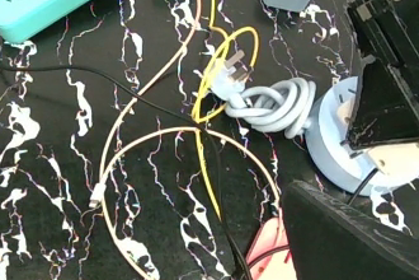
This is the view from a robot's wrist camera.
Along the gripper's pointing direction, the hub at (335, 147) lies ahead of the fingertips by 165 mm.
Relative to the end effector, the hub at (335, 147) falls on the right.
